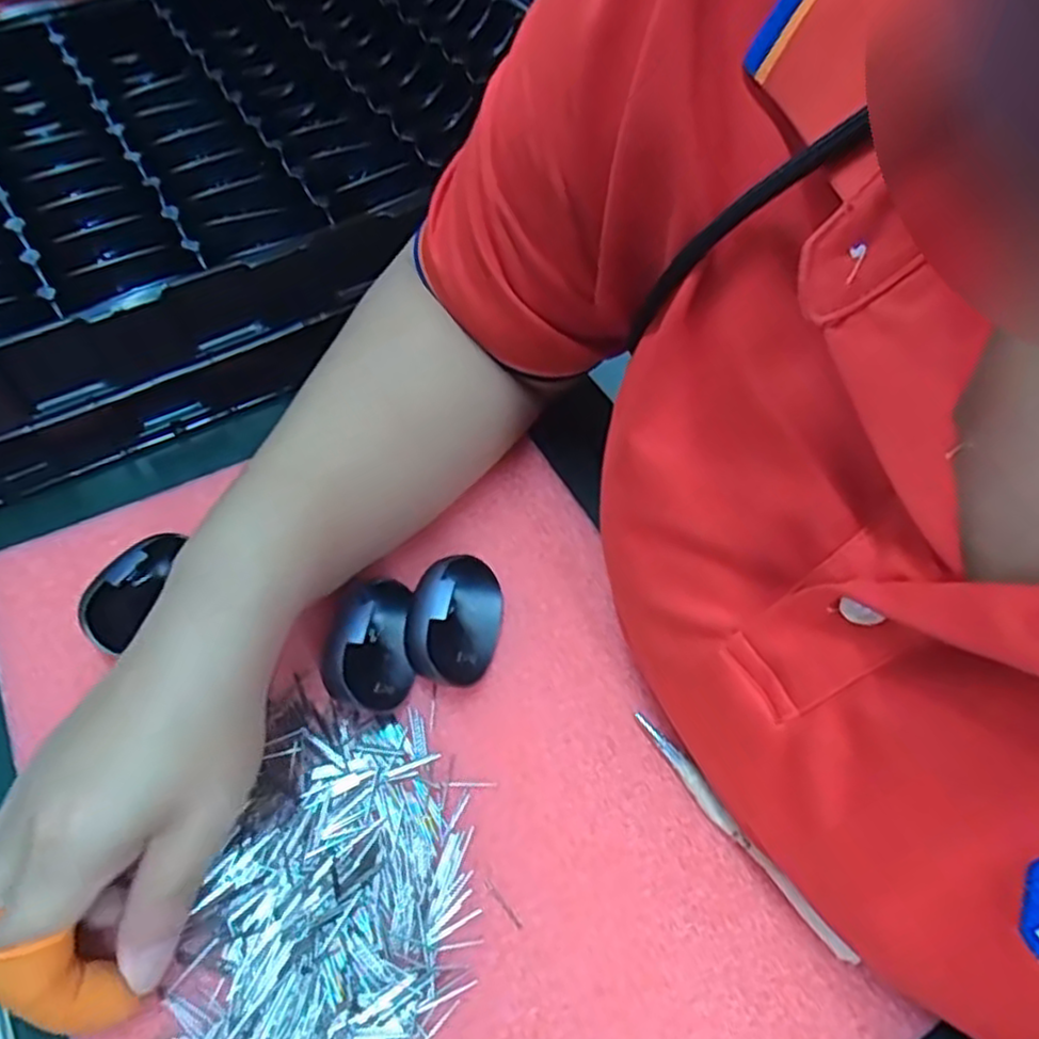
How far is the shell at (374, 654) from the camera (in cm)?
31.9
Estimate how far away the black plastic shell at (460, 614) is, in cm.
32.8
